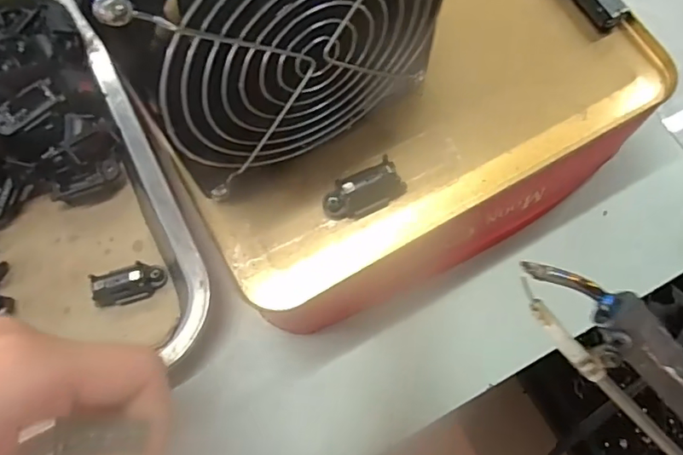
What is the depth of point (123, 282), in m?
0.268
